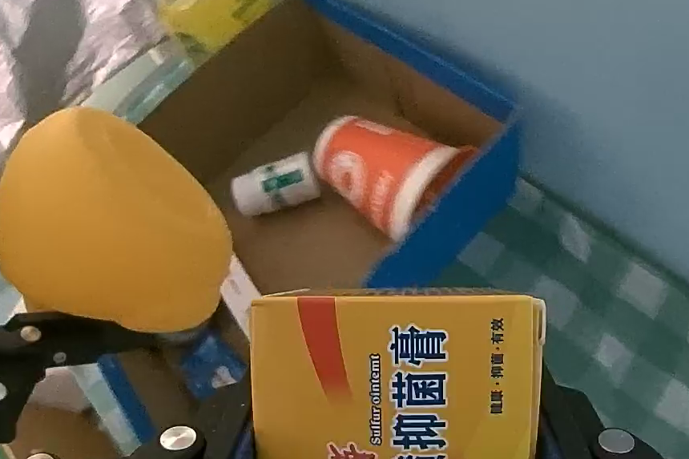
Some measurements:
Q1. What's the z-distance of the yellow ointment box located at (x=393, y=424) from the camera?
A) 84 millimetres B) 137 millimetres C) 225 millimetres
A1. A

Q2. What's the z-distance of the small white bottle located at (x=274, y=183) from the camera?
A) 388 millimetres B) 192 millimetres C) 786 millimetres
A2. A

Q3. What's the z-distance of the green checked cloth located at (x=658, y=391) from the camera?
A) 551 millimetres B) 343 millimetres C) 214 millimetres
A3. B

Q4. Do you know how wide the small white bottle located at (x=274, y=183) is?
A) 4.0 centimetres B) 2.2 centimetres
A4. A

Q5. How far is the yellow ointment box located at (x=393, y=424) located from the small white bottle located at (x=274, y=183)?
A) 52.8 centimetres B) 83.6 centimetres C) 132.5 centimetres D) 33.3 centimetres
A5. D

